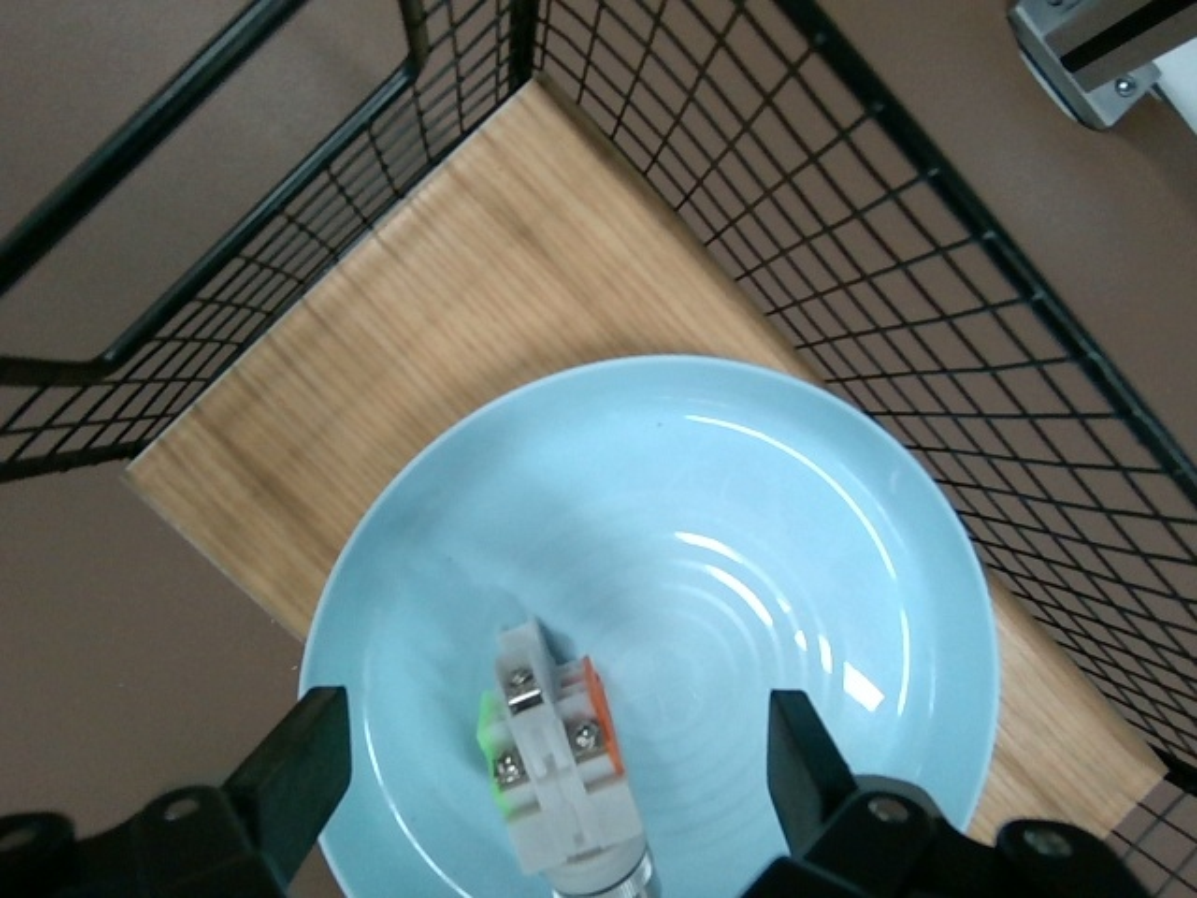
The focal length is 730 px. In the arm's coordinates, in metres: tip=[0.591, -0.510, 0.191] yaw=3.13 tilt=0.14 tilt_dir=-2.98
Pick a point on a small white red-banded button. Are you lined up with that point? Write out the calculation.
Small white red-banded button: pixel (558, 767)
Spot straight below the gripper: (556, 715)
Gap right in the picture ≈ 0.000 m
Gap up in the picture ≈ -0.012 m
Picture right, in the arm's axes = (cos(yaw), sin(yaw)) = (cos(3.13), sin(3.13)) = (-1.000, 0.012)
Picture up, in the arm's axes = (-sin(yaw), cos(yaw)) = (-0.012, -1.000)
Move = gap right * picture right + gap up * picture up = 0.000 * (-1.000, 0.012) + (-0.012) * (-0.012, -1.000) = (0.000, 0.012) m
Target = tip + move = (0.591, -0.510) + (0.000, 0.012) = (0.591, -0.498) m
Length of the move = sqrt(0.000^2 + 0.012^2) = 0.012 m
Lined up (within 0.02 m)? 0.012 < 0.02, so yes
